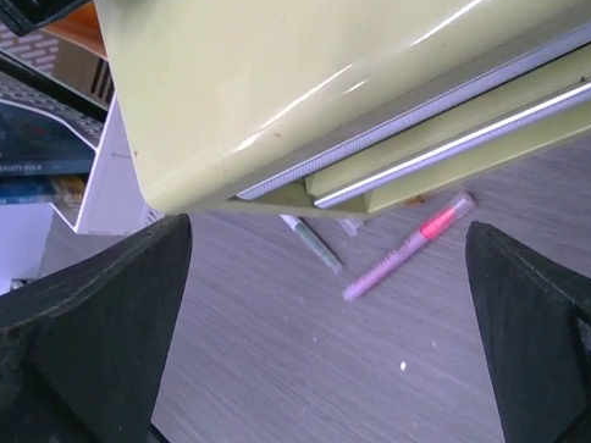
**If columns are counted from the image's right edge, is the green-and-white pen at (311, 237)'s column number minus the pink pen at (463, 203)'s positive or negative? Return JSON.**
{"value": "positive"}

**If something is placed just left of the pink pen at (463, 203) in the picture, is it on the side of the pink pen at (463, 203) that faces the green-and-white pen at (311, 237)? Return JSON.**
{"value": "yes"}

